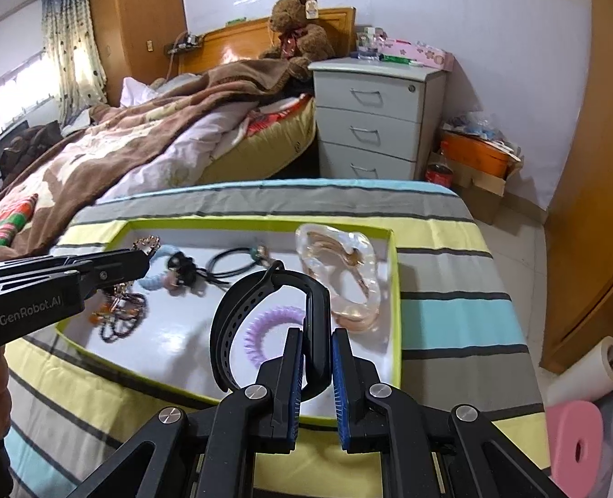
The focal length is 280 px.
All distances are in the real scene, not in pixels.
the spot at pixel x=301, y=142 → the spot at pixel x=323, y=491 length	1.00 m
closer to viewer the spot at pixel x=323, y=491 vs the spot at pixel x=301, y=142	the spot at pixel x=323, y=491
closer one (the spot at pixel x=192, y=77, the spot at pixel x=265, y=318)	the spot at pixel x=265, y=318
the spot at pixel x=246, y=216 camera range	0.30 m
